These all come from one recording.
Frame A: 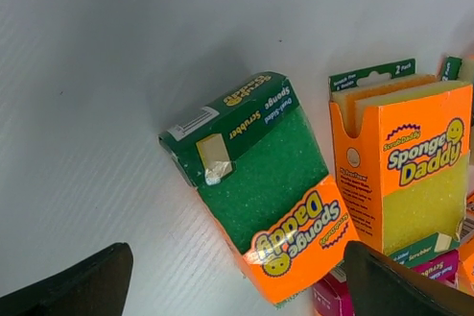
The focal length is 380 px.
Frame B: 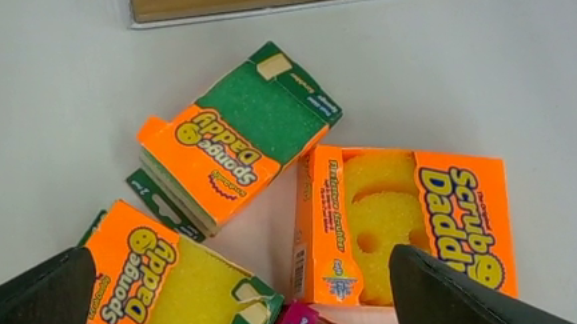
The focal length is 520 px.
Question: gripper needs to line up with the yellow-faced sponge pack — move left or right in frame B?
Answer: left

